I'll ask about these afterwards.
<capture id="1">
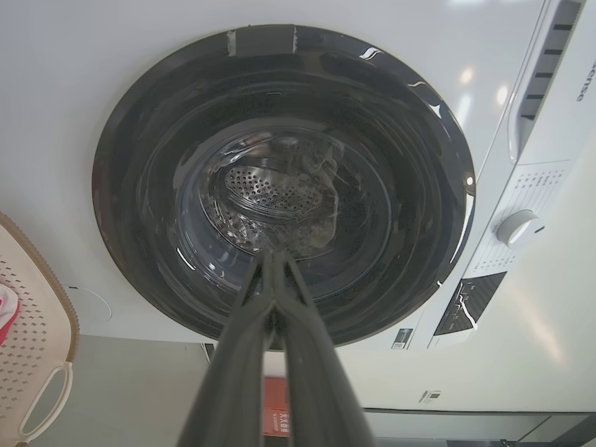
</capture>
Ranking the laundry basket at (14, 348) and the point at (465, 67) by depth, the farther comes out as the laundry basket at (14, 348).
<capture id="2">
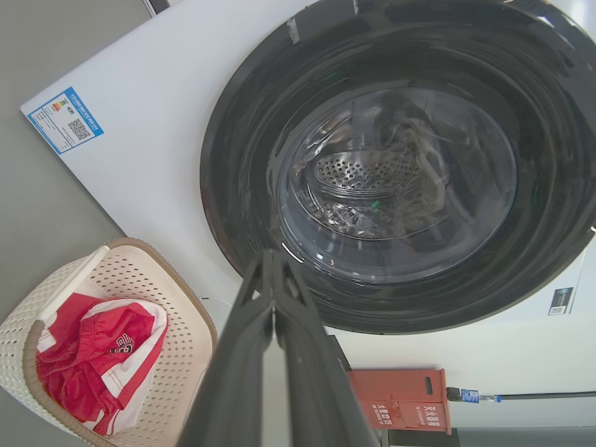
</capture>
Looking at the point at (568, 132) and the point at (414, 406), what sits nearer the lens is the point at (568, 132).
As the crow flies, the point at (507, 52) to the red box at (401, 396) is 198.9 cm.
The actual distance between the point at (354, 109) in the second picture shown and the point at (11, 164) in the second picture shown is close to 50.3 cm.
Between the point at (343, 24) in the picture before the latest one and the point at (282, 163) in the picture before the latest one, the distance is 17.8 cm.
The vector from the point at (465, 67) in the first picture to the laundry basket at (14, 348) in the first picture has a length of 74.7 cm.
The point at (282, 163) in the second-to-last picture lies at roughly 43.1 cm from the camera.
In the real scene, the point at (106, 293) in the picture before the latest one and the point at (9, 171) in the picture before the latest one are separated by 26.3 cm, point to point.
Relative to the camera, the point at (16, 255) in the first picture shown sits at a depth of 38.8 cm.
